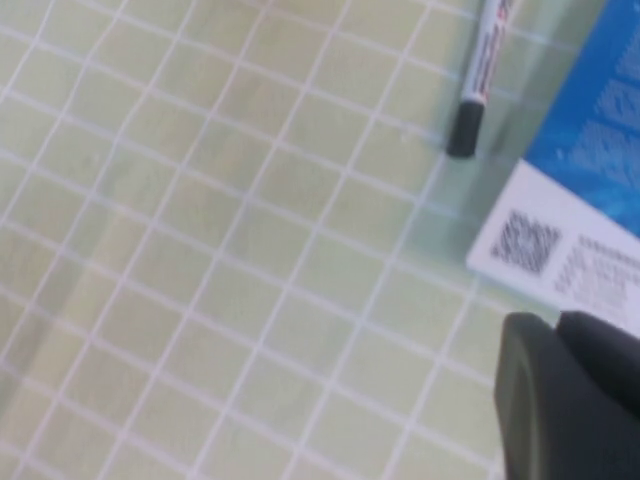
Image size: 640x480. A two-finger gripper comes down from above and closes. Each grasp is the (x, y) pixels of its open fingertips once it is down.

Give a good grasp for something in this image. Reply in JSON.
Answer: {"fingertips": [[434, 122], [499, 135]]}

